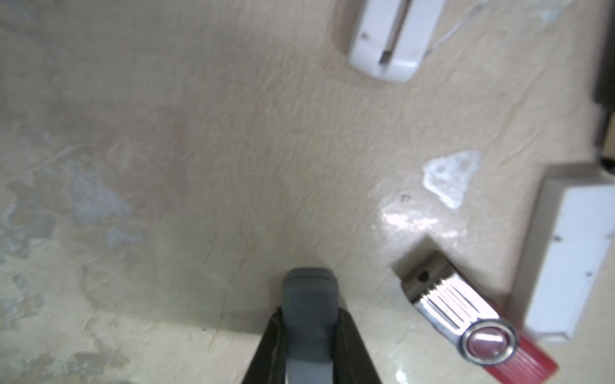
distance camera the small grey flash drive at (309, 353)
Measure in centimeters. No need to be exact. Leave out the unit. 8
What depth would a depth sensor at the camera report for the red-and-silver swivel drive at (480, 325)? Measure in centimeters. No need to be exact. Leave out the unit. 8
Along the viewing direction, how far away is the white drive at (569, 261)? Measure in centimeters. No need to be exact. Leave out the unit. 7
Is pixel (225, 140) further back in the scene than pixel (174, 352)? No
So how much further back is pixel (188, 334) than pixel (497, 95), then? Measure in centimeters. No need to be exact. Leave out the unit. 3
Could you tell me how far apart pixel (130, 337) and the red-and-silver swivel drive at (480, 325) really are? Measure in centimeters. No need to be exact. Leave out the unit. 12
How far into the scene is pixel (130, 337), counting from the camera? Measure in centimeters. No need to be exact. Leave out the unit. 10
